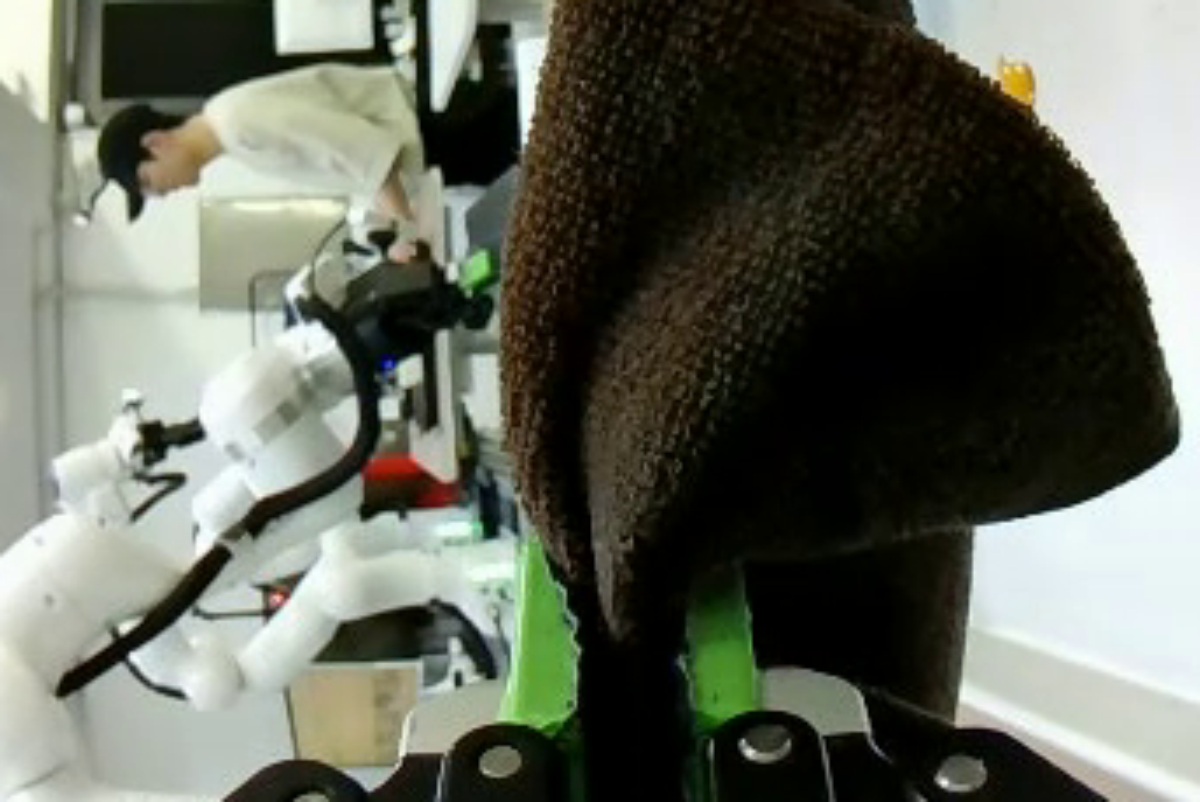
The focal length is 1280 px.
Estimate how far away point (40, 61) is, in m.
5.341
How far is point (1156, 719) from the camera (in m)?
0.295
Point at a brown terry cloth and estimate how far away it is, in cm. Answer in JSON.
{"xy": [830, 313], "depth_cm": 11.2}
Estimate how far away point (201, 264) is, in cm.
552.4
